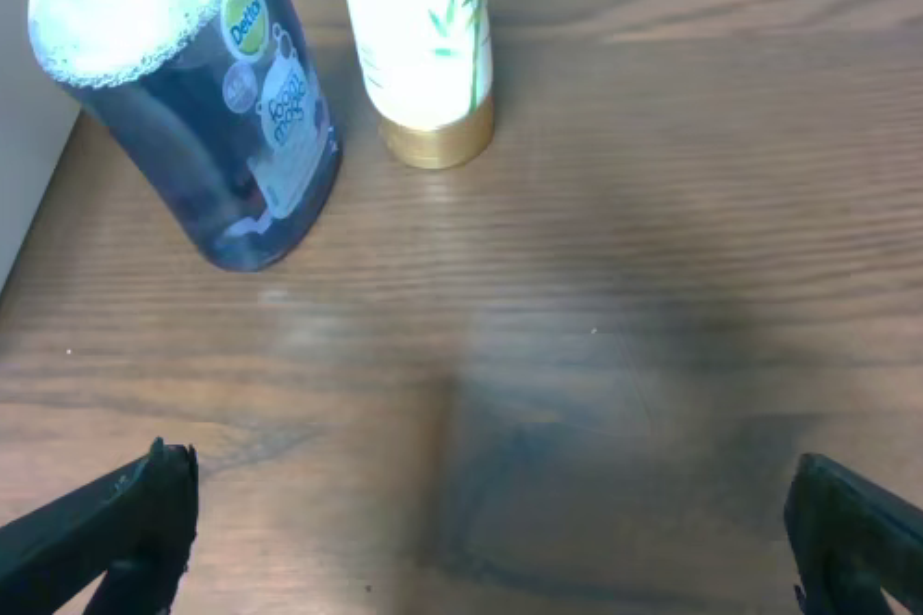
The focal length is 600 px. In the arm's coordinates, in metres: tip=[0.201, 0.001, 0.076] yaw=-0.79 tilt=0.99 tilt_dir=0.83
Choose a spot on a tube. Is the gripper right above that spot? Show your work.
Tube: pixel (425, 41)
Going straight down, the gripper lands at: (510, 567)
Offset right in the picture: about -0.024 m
Offset up in the picture: about 0.146 m
Picture right, in the arm's axes = (cos(yaw), sin(yaw)) = (cos(-0.79), sin(-0.79)) = (0.704, -0.710)
Picture up, in the arm's axes = (-sin(yaw), cos(yaw)) = (0.710, 0.704)
Move = offset right * picture right + offset up * picture up = -0.024 * (0.704, -0.710) + 0.146 * (0.710, 0.704) = (0.087, 0.120) m
Target = tip + move = (0.201, 0.001) + (0.087, 0.120) = (0.288, 0.121) m
Distance to move = sqrt(0.087^2 + 0.120^2) = 0.148 m
Lined up (within 0.02 m)? 0.148 >= 0.02, so no
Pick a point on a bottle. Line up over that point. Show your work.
Bottle: pixel (206, 106)
Going straight down, the gripper lands at: (510, 567)
Offset right in the picture: about -0.082 m
Offset up in the picture: about 0.108 m
Picture right, in the arm's axes = (cos(yaw), sin(yaw)) = (cos(-0.79), sin(-0.79)) = (0.704, -0.710)
Picture up, in the arm's axes = (-sin(yaw), cos(yaw)) = (0.710, 0.704)
Move = offset right * picture right + offset up * picture up = -0.082 * (0.704, -0.710) + 0.108 * (0.710, 0.704) = (0.019, 0.134) m
Target = tip + move = (0.201, 0.001) + (0.019, 0.134) = (0.220, 0.135) m
Distance to move = sqrt(0.019^2 + 0.134^2) = 0.135 m
Lined up to begin with (within 0.02 m)? 0.135 >= 0.02, so no
